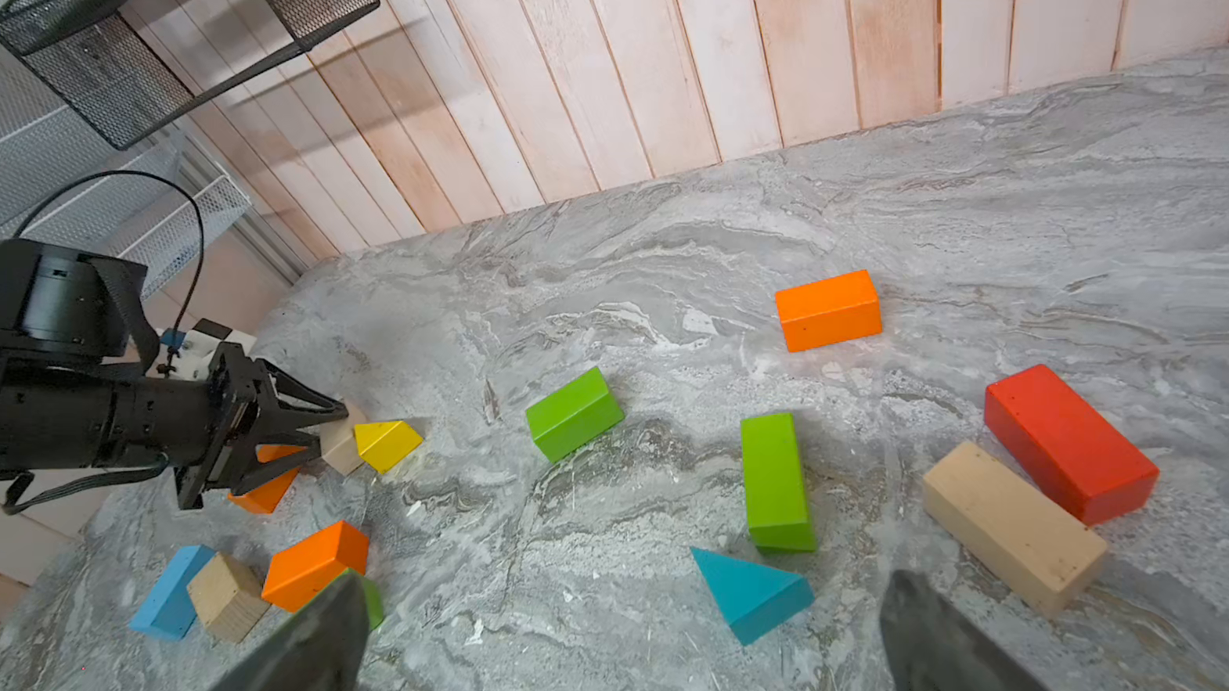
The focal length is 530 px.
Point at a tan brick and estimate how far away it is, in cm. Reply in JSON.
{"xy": [1012, 530], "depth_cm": 21.5}
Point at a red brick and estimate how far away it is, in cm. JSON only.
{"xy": [1069, 443], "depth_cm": 22.7}
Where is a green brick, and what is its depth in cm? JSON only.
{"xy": [776, 480], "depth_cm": 27.0}
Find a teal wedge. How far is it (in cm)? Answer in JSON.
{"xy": [753, 593], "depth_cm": 23.9}
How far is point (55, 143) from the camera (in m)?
0.588
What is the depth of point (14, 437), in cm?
28.1
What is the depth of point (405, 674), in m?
0.316
